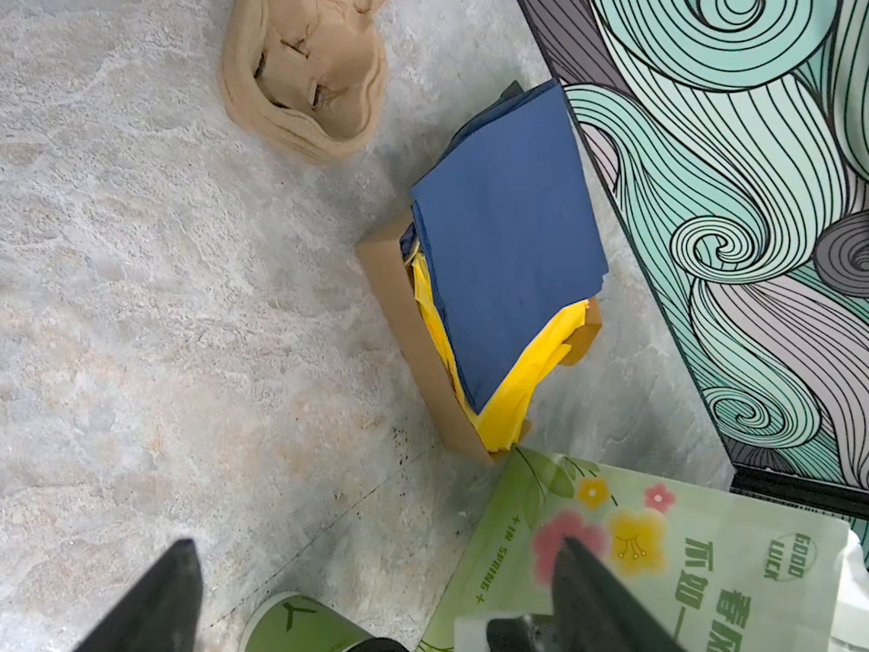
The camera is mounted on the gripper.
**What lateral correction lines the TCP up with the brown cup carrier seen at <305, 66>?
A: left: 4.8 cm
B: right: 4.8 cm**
A

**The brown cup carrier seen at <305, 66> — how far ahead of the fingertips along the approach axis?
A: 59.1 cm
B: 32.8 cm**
B

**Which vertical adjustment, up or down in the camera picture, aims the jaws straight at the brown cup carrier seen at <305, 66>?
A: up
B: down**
A

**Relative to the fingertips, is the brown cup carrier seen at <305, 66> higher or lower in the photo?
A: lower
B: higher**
B

